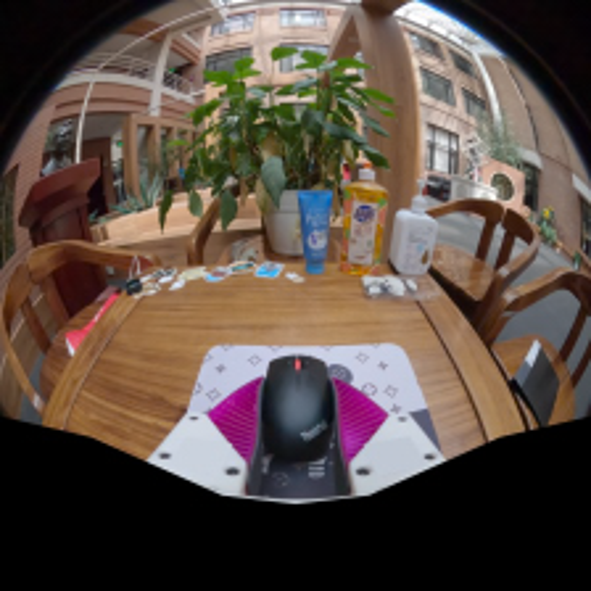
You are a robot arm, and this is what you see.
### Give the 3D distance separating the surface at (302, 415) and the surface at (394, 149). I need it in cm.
approx. 156.9 cm

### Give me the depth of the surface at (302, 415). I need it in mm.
approx. 121 mm

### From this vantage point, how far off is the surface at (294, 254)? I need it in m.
approx. 0.913 m

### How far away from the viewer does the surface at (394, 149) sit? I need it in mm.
approx. 1154 mm

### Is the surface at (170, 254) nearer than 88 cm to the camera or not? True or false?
false

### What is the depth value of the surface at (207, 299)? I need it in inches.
approx. 15.2 in

